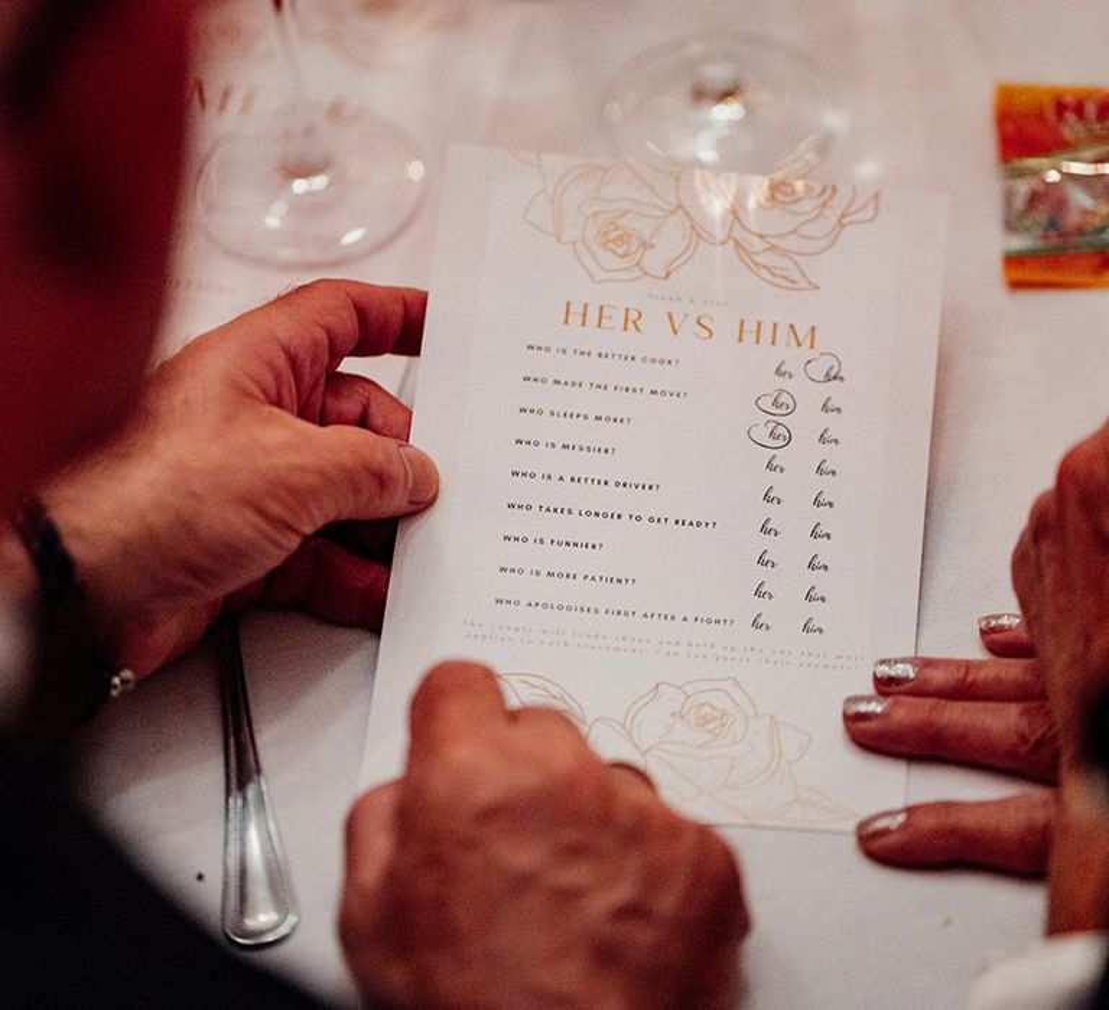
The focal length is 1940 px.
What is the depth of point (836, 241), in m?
0.590
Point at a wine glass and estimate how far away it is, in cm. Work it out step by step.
Pixel: (727, 104)
Opposite edges: (605, 98), (842, 113)
Apparent size = √((842 − 605)² + (113 − 98)²) = 237 px
Real size ≈ 8.0 cm
Distance = focal length × real size ÷ apparent size = 1940 × 8.0 ÷ 237 = 65.5 cm
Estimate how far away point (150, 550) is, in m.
0.527
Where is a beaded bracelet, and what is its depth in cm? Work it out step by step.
Pixel: (67, 624)
Opposite edges: (32, 499), (93, 713)
Apparent size = √((93 − 32)² + (713 − 499)²) = 223 px
Real size ≈ 6.0 cm
Distance = focal length × real size ÷ apparent size = 1940 × 6.0 ÷ 223 = 52.2 cm
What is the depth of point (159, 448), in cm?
53.5
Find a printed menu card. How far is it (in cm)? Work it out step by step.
Pixel: (675, 471)
Opposite edges: (657, 170), (698, 817)
Apparent size = √((698 − 657)² + (817 − 170)²) = 648 px
Real size ≈ 19.1 cm
Distance = focal length × real size ÷ apparent size = 1940 × 19.1 ÷ 648 = 57.2 cm
